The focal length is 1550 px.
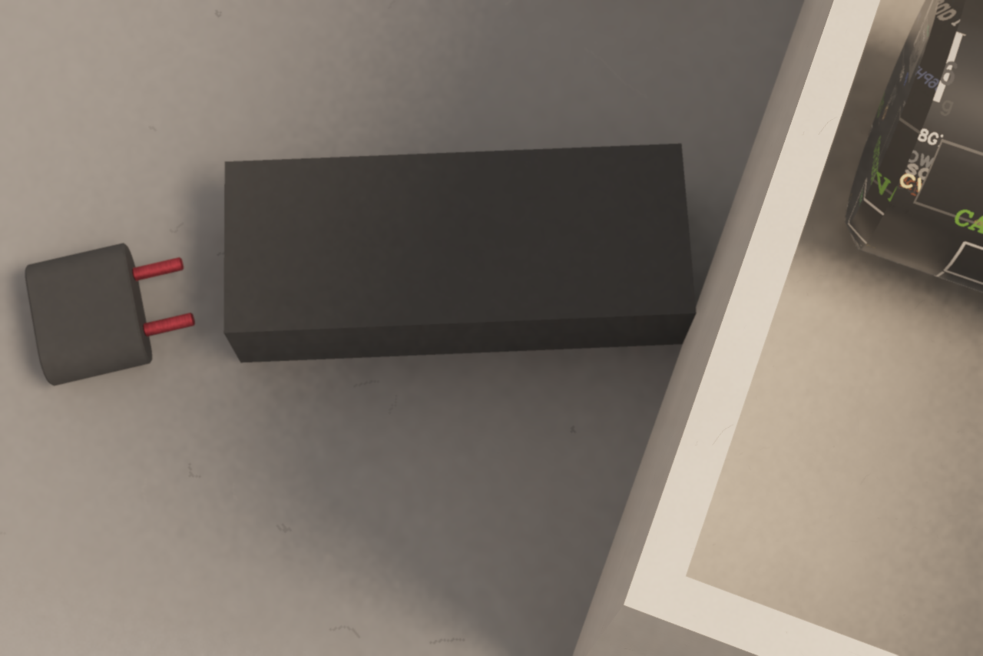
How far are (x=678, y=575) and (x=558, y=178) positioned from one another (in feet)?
0.779

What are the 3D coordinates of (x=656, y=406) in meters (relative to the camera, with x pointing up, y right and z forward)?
(-0.025, 0.052, 0.488)

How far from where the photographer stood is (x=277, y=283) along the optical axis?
1.523 ft

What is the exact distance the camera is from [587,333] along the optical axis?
47.8 centimetres

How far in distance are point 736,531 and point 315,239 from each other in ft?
0.514

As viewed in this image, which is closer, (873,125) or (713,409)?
(713,409)

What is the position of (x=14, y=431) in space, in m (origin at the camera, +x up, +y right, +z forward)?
(-0.032, -0.149, 0.485)

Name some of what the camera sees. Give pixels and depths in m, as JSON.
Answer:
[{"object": "plug", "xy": [94, 313], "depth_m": 0.477}]

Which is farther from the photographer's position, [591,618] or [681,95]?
[681,95]

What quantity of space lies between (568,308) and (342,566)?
0.105m

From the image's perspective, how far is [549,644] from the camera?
1.531ft

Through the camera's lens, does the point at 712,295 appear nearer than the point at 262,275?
Yes

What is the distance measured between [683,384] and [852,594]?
155mm

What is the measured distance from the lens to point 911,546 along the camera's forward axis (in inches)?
18.61

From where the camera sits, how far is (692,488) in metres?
0.258

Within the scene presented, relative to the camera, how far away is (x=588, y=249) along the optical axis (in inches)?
18.42

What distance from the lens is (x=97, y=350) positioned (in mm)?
475

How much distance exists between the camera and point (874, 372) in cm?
48.9
